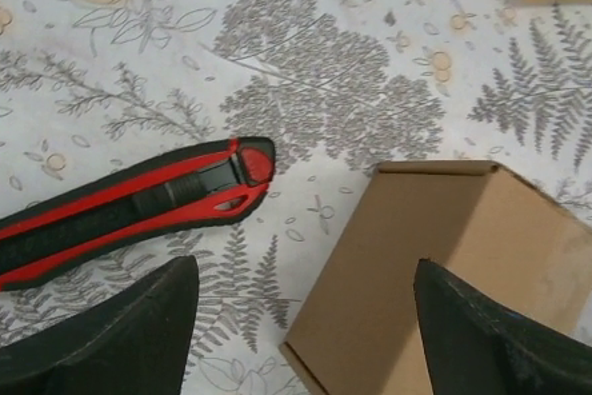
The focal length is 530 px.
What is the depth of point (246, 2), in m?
0.254
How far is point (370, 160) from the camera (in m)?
0.279
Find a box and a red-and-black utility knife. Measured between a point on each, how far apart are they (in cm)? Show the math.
Box: pixel (468, 215), depth ≈ 18.4 cm
Red-and-black utility knife: pixel (207, 184), depth ≈ 24.2 cm
Offset across the image ≈ 10.4 cm
Depth offset = 24.2 - 18.4 = 5.8 cm
Straight-line distance = √(offset across the image² + depth offset²) = √(10.4² + 5.8²) = 11.9 cm
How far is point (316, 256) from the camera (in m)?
0.274
